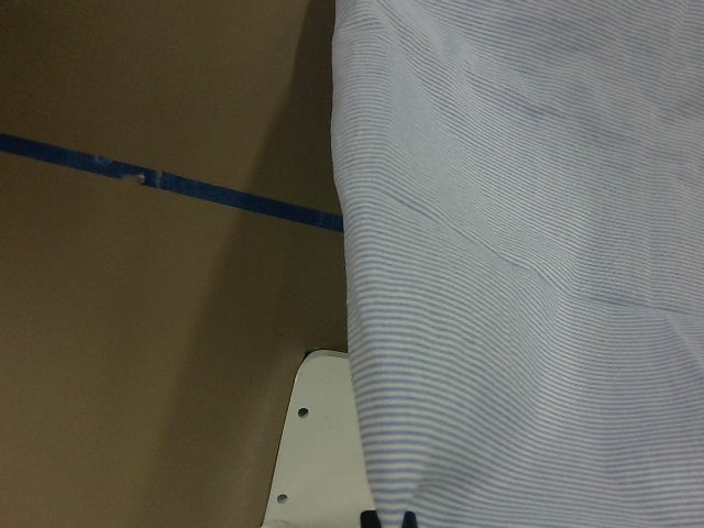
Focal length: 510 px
Q1. Camera-to-spot at (143, 488) range?
Options: 33.2cm | 60.2cm | 109.2cm | 197.9cm
A1. 33.2cm

Q2. Camera-to-spot at (196, 463) range?
Options: 22.6cm | 33.4cm
A2. 33.4cm

Q3. Camera-to-spot at (257, 34) range?
Options: 42.8cm | 20.7cm | 29.8cm
A3. 29.8cm

Q4. Camera-to-spot at (15, 485) range?
Options: 111.7cm | 32.1cm | 59.8cm
A4. 32.1cm

Q5. Camera-to-spot at (119, 194) range?
Options: 30.3cm | 54.3cm | 97.2cm
A5. 30.3cm

Q6. Camera-to-spot at (277, 328) range?
Options: 32.6cm | 16.5cm
A6. 32.6cm

